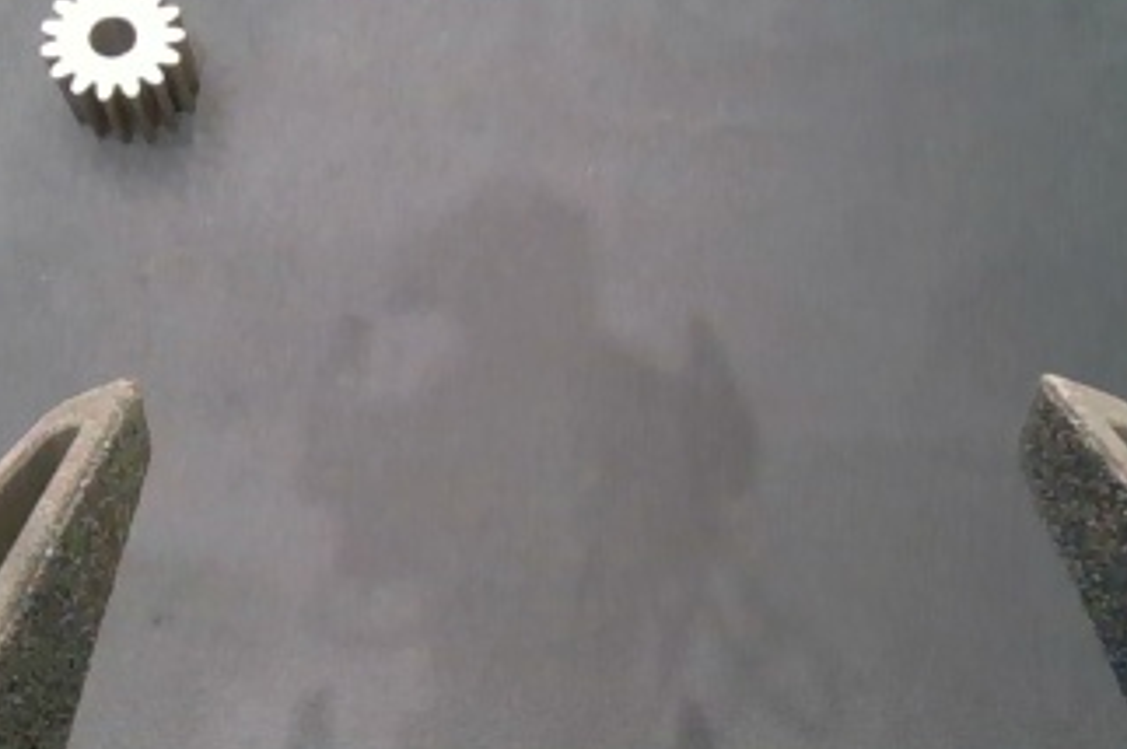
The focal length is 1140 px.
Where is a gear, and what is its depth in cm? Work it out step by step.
Pixel: (120, 47)
Opposite edges: (61, 90), (180, 23)
Size in the image = √((180 − 61)² + (90 − 23)²) = 137 px
True size ≈ 4.1 cm
Depth = focal length × true size / size in the image = 1140 × 4.1 / 137 = 34.1 cm
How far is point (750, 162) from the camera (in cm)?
36.9
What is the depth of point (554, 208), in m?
0.36
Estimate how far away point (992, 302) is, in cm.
36.2
